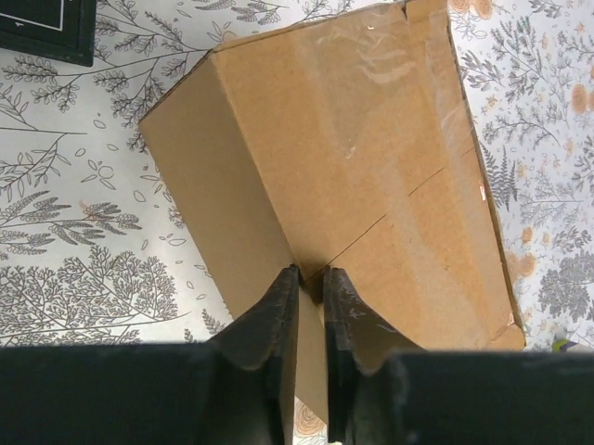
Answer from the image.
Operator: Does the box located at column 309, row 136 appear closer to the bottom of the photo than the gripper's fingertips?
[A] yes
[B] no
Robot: [B] no
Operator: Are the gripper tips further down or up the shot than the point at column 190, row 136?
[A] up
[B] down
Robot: [B] down
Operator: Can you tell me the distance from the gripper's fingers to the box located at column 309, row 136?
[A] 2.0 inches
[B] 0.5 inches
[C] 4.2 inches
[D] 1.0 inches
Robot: [A] 2.0 inches
